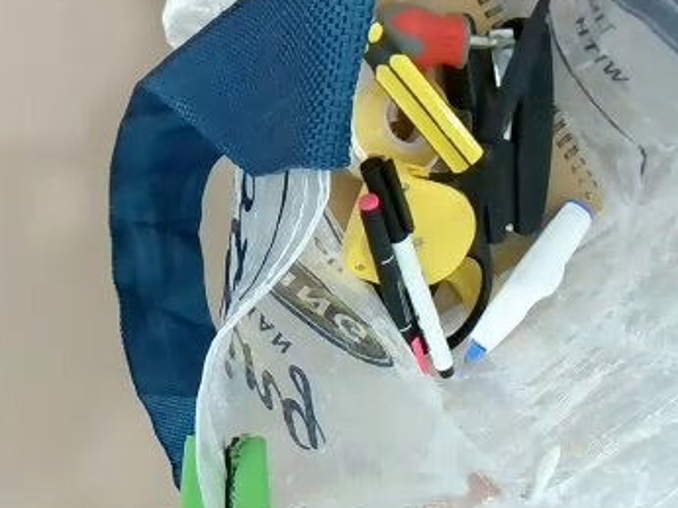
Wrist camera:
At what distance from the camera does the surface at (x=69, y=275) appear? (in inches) Around 14 inches
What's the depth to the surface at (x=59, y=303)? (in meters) Around 0.35 meters
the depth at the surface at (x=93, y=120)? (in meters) Around 0.34 meters
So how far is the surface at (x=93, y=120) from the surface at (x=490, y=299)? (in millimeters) Around 216 millimeters
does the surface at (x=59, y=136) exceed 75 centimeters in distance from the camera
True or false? False
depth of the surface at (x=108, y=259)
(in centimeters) Around 35 centimeters
